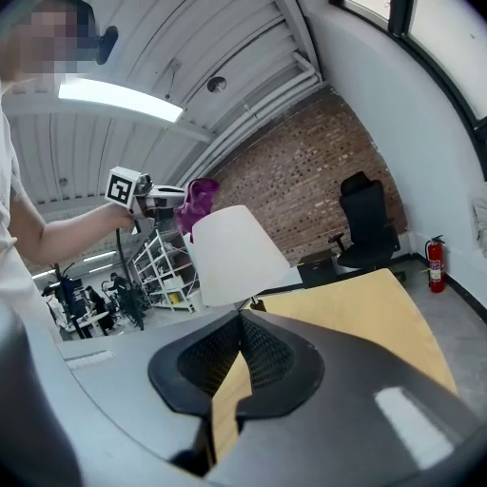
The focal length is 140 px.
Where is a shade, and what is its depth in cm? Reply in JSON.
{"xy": [233, 252], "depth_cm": 25.4}
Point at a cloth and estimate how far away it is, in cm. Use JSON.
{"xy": [200, 198], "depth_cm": 31.6}
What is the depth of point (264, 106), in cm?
148.3
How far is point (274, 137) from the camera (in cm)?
182.0
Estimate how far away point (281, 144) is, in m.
1.795
